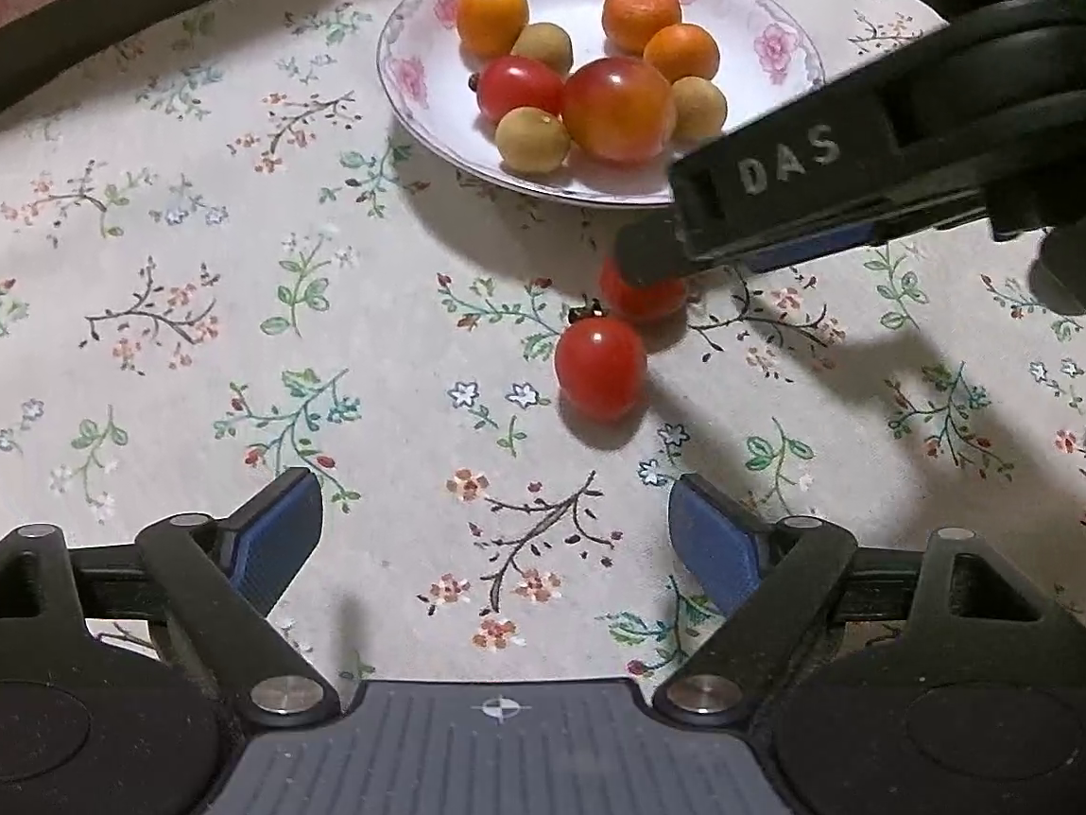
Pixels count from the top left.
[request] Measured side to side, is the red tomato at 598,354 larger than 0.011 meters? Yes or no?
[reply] Yes
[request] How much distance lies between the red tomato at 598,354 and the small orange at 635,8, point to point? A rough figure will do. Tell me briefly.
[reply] Straight line: 0.17 meters.
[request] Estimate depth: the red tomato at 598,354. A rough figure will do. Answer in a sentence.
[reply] Its depth is about 0.20 meters.
